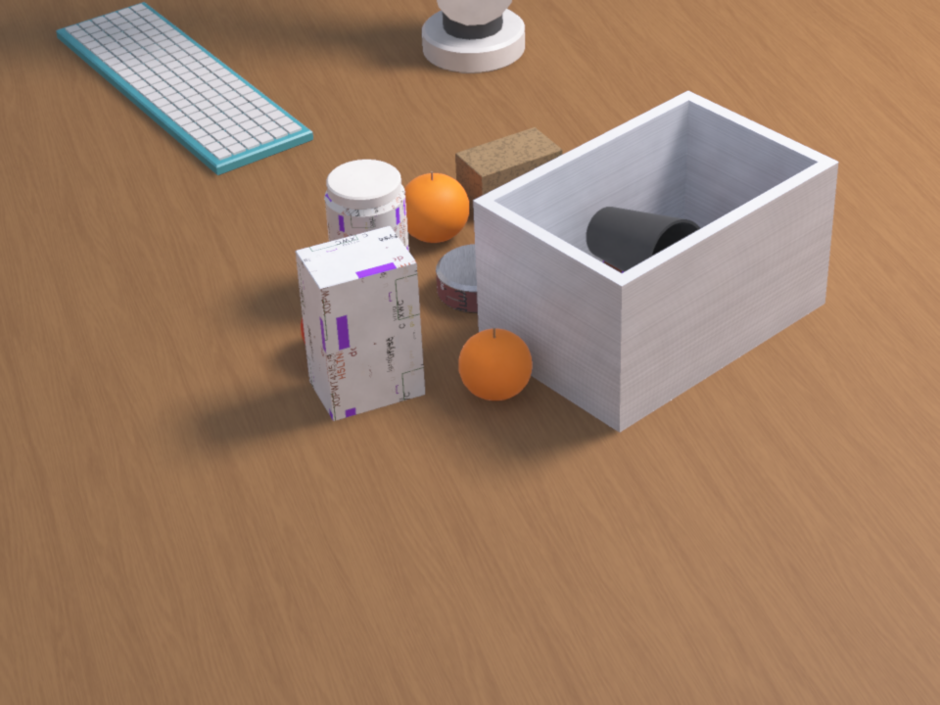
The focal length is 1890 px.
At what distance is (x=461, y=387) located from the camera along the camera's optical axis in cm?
185.8

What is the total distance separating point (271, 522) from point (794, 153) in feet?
2.070

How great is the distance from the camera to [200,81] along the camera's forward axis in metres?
2.338

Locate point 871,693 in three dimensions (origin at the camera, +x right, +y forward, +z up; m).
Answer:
(0.324, 1.521, -0.275)

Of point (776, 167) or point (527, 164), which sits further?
point (527, 164)

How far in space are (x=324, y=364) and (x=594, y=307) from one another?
0.264 m

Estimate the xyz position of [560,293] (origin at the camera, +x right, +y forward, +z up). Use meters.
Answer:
(0.085, 1.769, 0.055)

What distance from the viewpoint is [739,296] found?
1.832 meters

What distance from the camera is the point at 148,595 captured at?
1640 millimetres

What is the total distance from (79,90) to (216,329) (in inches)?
22.17

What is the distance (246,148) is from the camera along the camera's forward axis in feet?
7.254

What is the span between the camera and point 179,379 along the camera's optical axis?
1885 millimetres

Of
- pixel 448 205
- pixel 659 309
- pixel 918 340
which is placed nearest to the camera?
pixel 659 309

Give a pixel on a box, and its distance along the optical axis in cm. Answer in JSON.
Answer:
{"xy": [361, 322], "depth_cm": 176.9}

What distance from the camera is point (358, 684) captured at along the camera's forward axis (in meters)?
1.548

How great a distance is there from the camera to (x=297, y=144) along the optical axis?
2.235 meters

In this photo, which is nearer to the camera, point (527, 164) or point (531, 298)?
point (531, 298)

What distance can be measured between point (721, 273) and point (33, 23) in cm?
115.4
